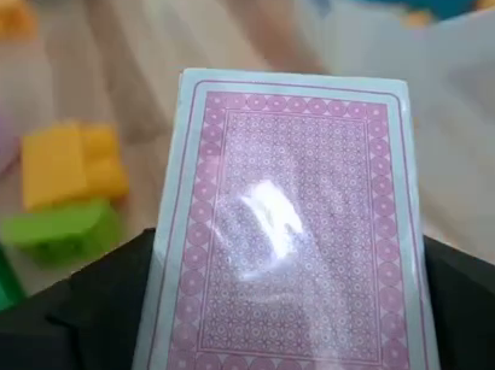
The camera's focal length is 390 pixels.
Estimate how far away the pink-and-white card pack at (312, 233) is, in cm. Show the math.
Physical size ≈ 6.4 cm
Edge pixels: (157, 233), (420, 233)
Size in pixels = 420 - 157 = 263 px
Distance from the camera = focal length × physical size / size in pixels = 390 × 6.4 / 263 = 9.5 cm
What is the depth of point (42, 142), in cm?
25.3
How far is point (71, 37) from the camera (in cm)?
37.4
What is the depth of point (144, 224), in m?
0.251
